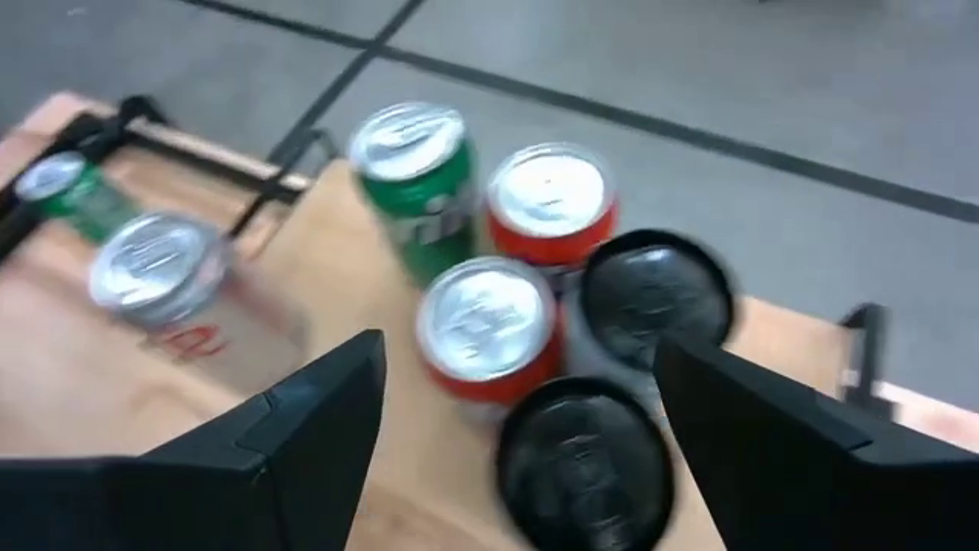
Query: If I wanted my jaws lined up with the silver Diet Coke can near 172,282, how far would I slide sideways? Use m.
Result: left: 0.157
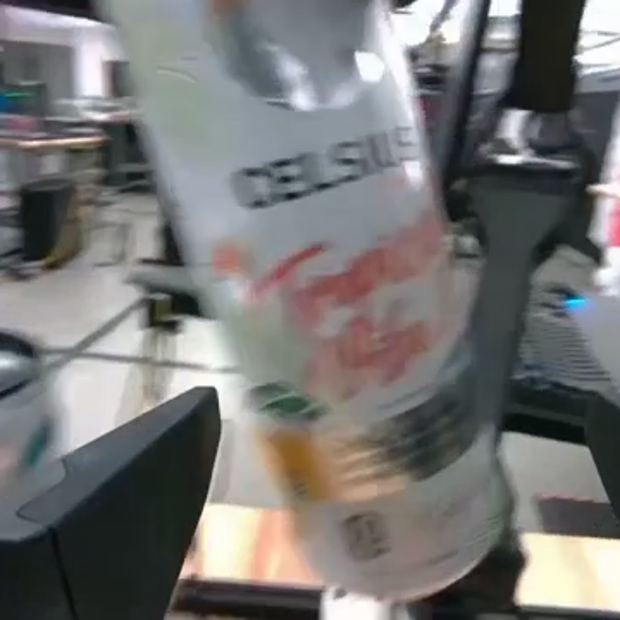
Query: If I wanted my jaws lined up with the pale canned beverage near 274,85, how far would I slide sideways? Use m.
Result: left: 0.025
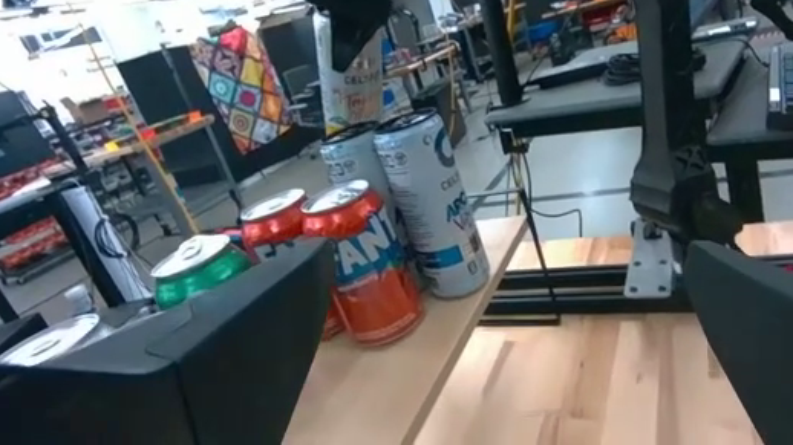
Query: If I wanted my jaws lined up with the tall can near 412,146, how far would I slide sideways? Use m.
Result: left: 0.053
